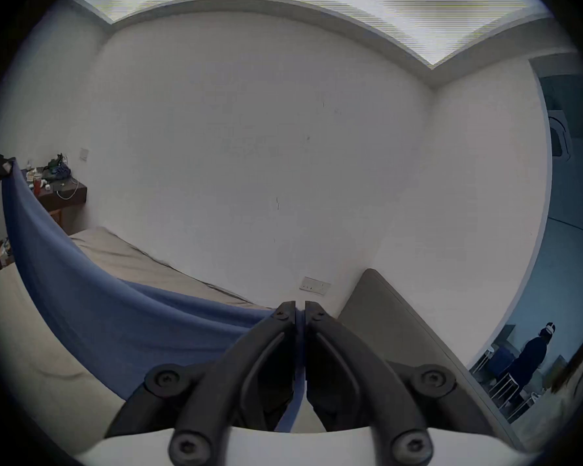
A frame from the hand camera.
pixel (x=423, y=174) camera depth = 944 mm
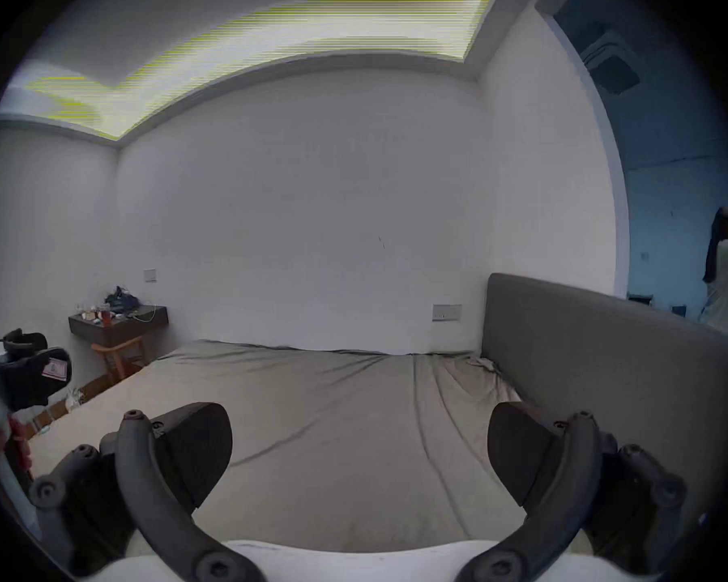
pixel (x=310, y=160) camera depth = 1192 mm
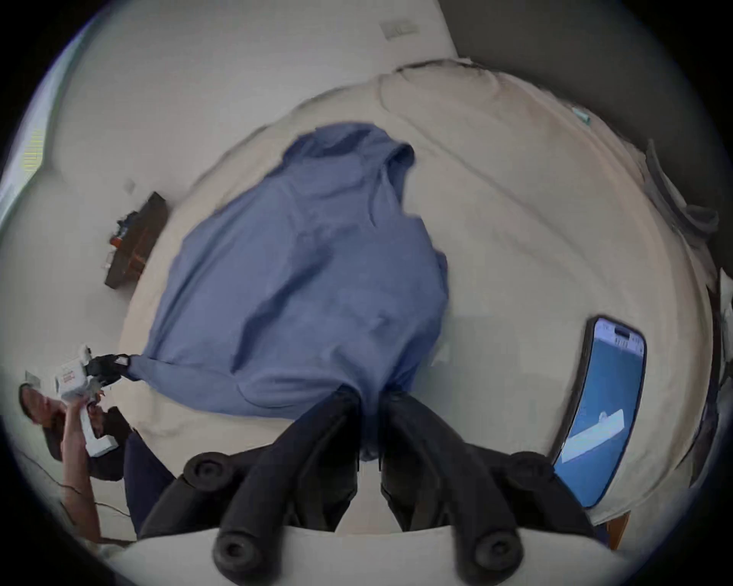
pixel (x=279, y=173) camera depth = 404 mm
